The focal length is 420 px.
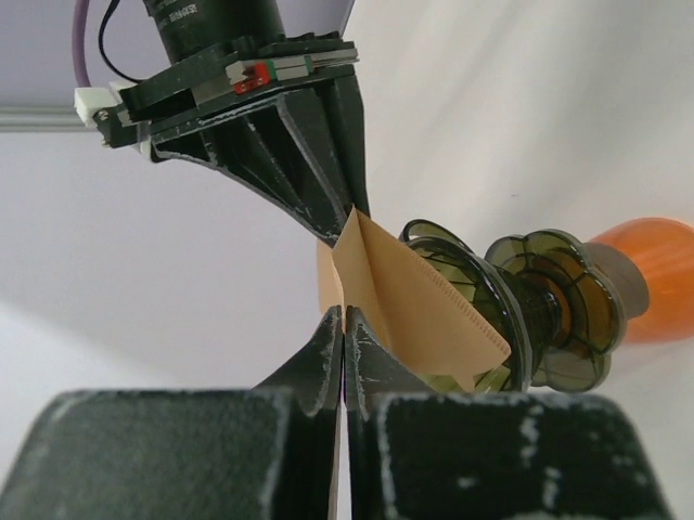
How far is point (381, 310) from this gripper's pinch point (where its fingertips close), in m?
0.038

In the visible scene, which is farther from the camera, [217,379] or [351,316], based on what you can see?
[217,379]

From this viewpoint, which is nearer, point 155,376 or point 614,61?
point 614,61

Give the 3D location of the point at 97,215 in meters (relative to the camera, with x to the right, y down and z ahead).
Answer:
(-0.413, -0.078, 0.683)

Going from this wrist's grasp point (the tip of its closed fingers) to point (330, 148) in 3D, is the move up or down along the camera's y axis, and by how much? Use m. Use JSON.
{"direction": "up", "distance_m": 0.069}

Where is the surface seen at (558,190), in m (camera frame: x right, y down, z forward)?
(0.184, -0.065, 0.371)

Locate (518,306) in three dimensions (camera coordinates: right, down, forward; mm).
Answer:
(74, 19, 186)

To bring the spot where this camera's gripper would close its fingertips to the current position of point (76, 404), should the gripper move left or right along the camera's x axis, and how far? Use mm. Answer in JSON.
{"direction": "left", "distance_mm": 20}

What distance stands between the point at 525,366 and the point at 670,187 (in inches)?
8.41

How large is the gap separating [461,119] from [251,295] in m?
0.431

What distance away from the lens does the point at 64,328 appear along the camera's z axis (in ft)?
1.941

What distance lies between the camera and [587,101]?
337mm

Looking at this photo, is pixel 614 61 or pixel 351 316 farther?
pixel 614 61

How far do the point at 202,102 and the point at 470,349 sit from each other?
0.156 m

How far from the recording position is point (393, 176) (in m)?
0.610

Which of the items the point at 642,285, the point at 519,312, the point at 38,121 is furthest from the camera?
the point at 38,121

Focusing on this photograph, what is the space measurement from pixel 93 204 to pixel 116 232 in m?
0.065

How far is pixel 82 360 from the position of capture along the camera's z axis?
0.581 m

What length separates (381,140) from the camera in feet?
2.047

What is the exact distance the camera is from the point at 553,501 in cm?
2.9

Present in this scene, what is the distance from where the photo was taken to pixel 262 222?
780 mm

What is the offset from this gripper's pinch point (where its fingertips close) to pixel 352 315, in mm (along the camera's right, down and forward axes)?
(3, -1, -18)

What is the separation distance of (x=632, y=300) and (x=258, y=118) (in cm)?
21.1

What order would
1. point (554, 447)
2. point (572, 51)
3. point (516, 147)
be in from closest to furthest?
point (554, 447), point (572, 51), point (516, 147)

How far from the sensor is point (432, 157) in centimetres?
52.4

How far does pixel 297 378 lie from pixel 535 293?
6.69 inches

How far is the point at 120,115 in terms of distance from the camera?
239 millimetres
